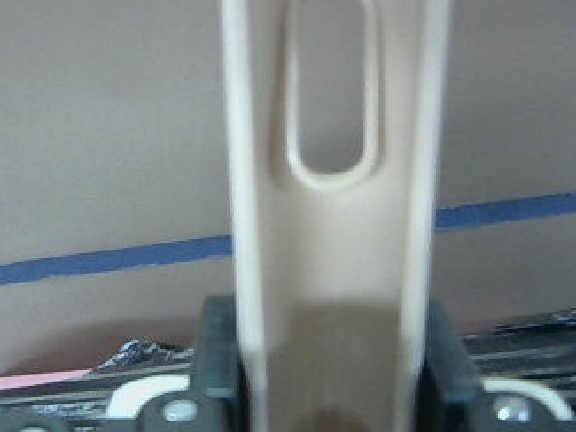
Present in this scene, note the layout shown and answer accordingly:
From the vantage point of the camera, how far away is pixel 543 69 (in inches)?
14.46

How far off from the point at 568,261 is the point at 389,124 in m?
0.266

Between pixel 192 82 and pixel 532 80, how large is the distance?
153 millimetres

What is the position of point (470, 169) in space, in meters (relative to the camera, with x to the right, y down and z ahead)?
(0.081, -0.021, 0.369)

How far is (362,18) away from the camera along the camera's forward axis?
362mm

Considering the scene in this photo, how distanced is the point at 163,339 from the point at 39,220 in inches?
3.07

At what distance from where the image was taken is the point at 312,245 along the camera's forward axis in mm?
140

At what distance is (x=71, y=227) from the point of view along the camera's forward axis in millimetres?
370

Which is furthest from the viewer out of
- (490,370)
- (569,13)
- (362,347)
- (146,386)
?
(569,13)

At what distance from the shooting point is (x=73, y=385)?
324 millimetres

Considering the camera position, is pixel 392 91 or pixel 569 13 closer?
pixel 392 91

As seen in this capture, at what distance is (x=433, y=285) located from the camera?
0.372 metres

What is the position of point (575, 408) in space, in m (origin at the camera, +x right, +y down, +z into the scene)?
(0.091, 0.061, 0.269)

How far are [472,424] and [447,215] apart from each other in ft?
0.881

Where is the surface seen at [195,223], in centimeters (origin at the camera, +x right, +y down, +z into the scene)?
(-4.2, 0.4, 36.9)

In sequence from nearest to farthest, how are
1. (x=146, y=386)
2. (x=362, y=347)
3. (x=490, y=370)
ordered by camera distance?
(x=146, y=386) → (x=362, y=347) → (x=490, y=370)

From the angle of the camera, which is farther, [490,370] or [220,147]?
[220,147]

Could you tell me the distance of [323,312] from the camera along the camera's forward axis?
0.143 m

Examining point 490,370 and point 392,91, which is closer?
point 392,91

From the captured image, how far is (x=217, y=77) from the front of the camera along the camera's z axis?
368 millimetres

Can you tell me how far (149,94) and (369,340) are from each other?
25.0cm

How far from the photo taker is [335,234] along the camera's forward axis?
0.457 ft

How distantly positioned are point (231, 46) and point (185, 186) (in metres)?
0.257
